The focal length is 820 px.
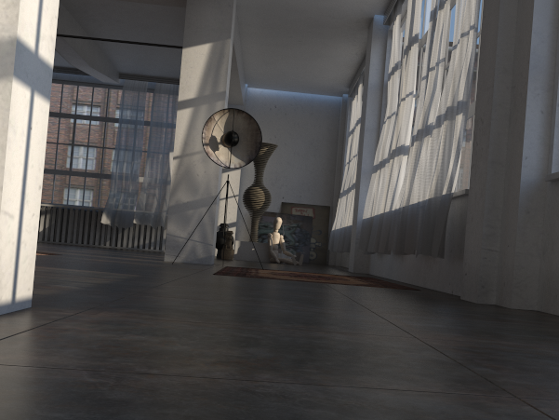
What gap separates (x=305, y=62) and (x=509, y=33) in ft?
35.8

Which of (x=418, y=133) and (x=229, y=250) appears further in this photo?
(x=229, y=250)

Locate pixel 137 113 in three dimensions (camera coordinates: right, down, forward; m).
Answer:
(-3.24, -2.21, 19.31)

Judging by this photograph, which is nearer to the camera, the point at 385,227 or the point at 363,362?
the point at 363,362

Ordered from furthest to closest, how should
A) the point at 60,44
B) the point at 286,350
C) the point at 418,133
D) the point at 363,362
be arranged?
the point at 60,44, the point at 418,133, the point at 286,350, the point at 363,362

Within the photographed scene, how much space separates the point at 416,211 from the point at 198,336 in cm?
587

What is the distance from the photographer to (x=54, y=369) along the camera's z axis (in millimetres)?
1569

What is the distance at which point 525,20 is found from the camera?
17.7 feet

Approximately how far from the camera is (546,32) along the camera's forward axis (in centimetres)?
523

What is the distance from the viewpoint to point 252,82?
61.6ft

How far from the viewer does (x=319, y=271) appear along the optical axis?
1154 centimetres

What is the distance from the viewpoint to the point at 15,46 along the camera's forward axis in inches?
96.1

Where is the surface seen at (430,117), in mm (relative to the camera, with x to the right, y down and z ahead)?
(1494, -914, 8102)

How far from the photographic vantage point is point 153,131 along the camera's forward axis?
19237mm

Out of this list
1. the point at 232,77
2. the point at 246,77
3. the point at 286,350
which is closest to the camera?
the point at 286,350

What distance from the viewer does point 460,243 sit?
6674mm

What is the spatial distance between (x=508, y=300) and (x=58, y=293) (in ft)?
9.69

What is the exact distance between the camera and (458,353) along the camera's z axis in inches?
91.2

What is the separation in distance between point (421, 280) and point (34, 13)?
243 inches

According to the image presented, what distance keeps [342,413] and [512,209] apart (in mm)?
4267

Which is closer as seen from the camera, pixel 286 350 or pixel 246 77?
pixel 286 350

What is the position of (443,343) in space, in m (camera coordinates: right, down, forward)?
(0.52, 0.42, 2.58)

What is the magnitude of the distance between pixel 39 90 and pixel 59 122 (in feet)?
56.9
